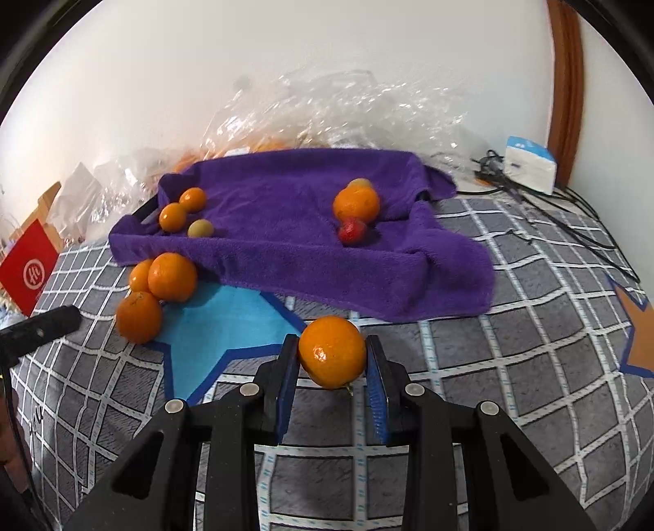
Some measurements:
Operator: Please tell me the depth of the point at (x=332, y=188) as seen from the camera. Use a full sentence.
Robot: In this image, the depth of the point at (x=332, y=188) is roughly 10.8 inches.
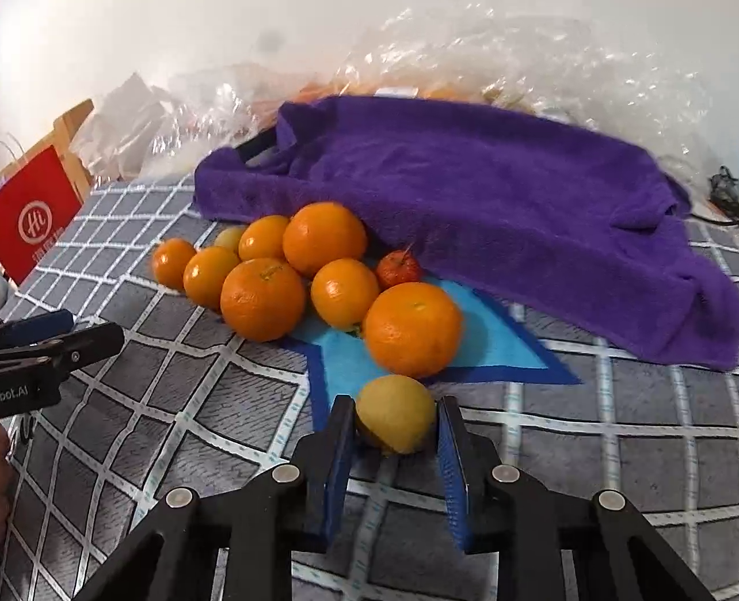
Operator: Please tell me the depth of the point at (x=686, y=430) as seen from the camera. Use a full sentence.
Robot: In this image, the depth of the point at (x=686, y=430) is roughly 3.9 inches.
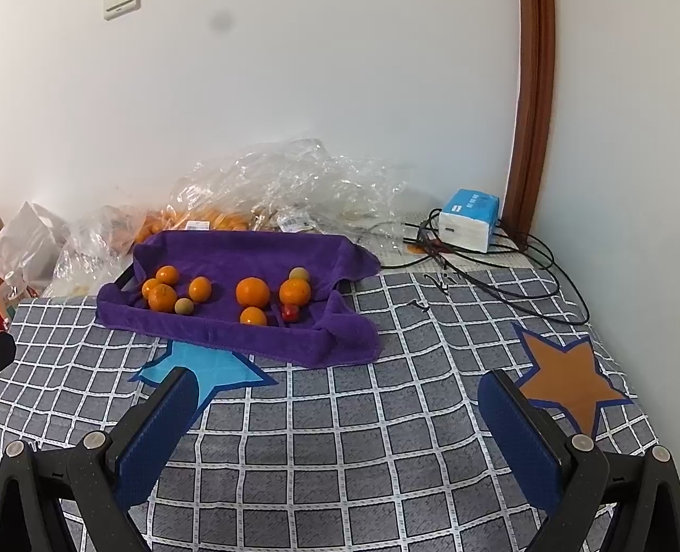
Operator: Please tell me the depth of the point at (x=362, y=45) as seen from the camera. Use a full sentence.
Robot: In this image, the depth of the point at (x=362, y=45) is roughly 18.8 inches.
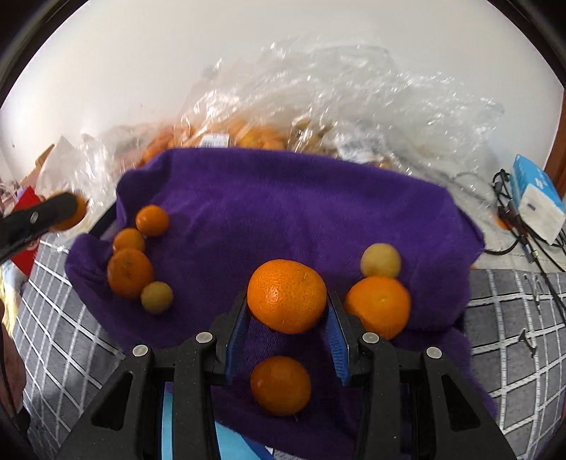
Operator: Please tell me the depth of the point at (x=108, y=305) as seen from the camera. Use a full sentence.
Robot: In this image, the depth of the point at (x=108, y=305) is roughly 5.0 inches.
